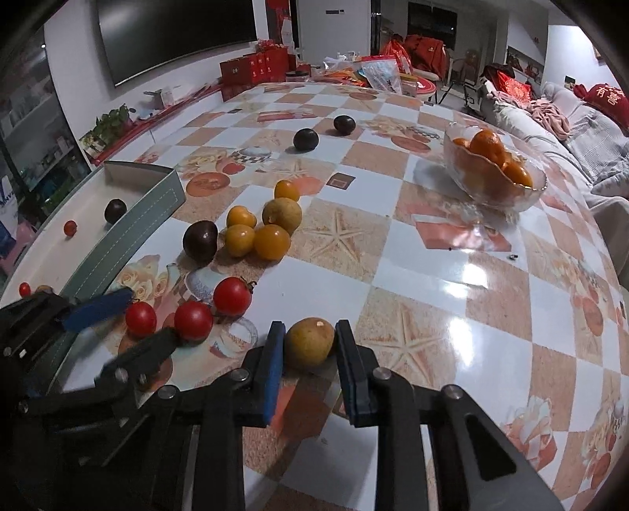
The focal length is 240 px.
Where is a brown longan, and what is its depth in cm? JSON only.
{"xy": [309, 343], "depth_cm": 10.4}
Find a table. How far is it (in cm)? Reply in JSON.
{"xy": [451, 275], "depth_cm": 14.5}
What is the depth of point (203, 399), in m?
0.069
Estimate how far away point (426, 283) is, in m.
0.144
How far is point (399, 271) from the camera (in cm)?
15.0
